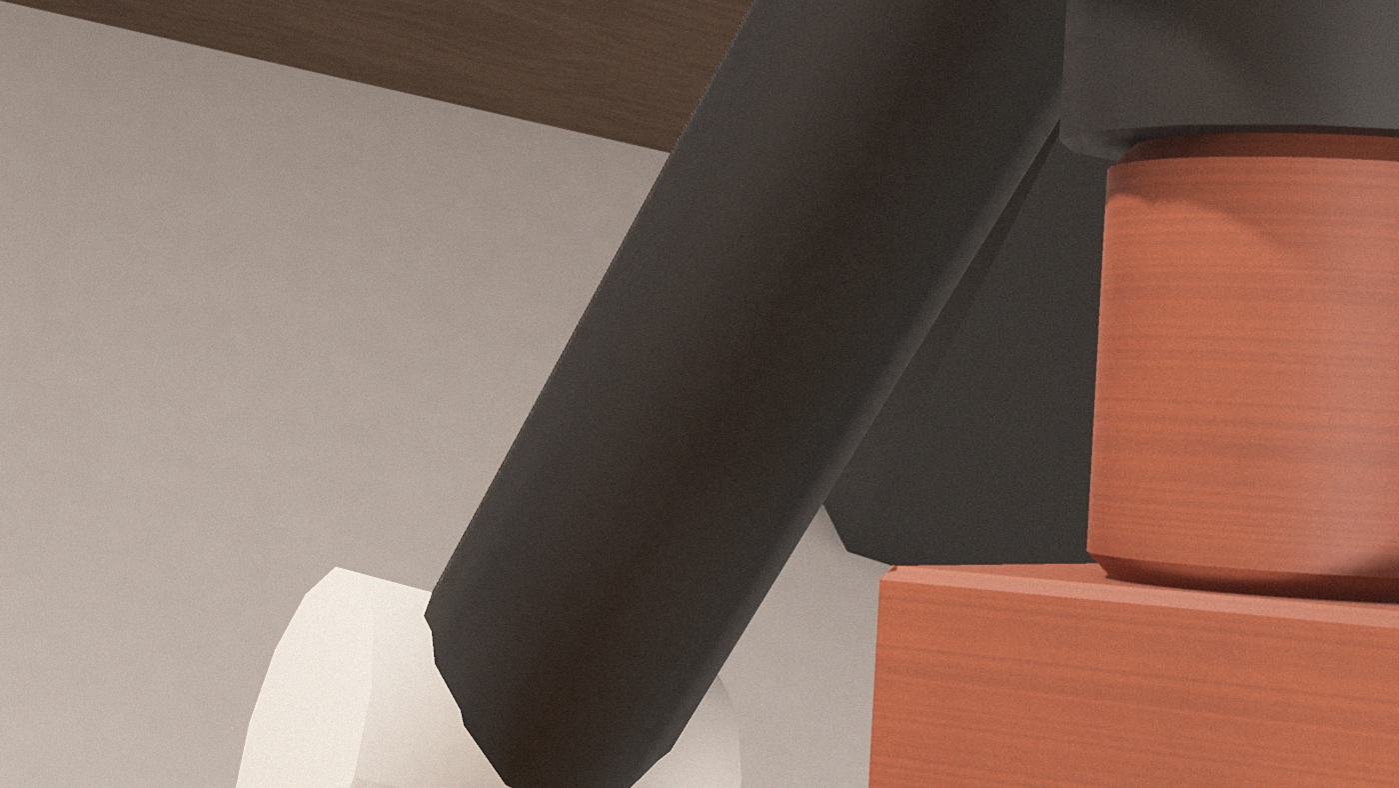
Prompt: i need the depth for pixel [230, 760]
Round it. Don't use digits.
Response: Two hundred twenty-two centimetres.

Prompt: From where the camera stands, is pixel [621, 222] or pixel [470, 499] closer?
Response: Pixel [470, 499].

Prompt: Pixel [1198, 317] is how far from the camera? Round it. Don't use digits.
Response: Thirty-three centimetres.

